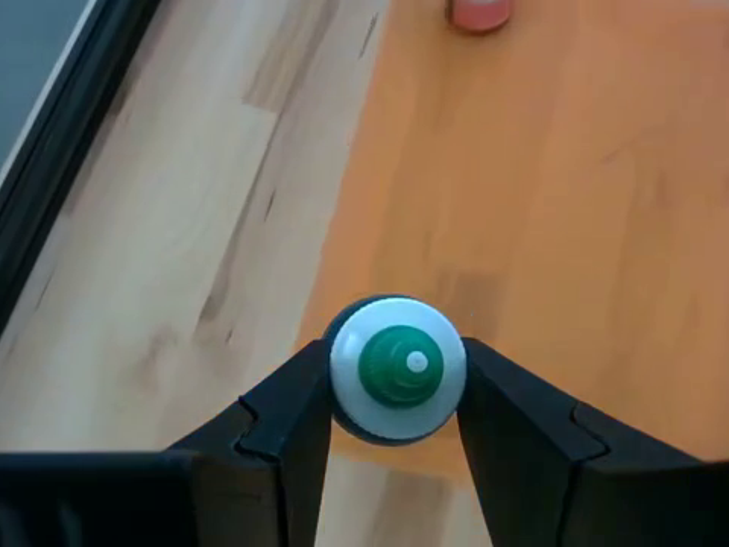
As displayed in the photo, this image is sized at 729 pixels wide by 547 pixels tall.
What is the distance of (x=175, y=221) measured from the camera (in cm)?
24.1

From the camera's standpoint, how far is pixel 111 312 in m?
0.231

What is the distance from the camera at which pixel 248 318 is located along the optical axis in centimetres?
22.5

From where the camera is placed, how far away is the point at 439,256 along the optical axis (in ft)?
0.738

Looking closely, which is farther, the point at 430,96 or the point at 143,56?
the point at 143,56

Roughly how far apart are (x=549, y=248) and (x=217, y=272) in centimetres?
15.3

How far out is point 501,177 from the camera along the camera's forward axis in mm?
233

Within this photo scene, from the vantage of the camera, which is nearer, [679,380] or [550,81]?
[679,380]

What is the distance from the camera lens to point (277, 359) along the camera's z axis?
0.219 metres

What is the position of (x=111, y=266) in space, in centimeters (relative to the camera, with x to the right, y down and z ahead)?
(-12.4, -0.3, 23.7)

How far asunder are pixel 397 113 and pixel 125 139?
0.143 m

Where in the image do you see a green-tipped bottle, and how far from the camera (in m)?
(395,369), 0.085 m

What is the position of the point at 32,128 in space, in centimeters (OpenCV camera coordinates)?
(-17.3, -7.6, 25.1)

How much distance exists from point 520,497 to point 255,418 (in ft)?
0.135

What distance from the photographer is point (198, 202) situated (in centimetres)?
24.2

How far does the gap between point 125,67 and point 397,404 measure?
26.4cm

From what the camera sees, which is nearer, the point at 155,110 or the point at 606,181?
the point at 606,181

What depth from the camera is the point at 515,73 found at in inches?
9.73
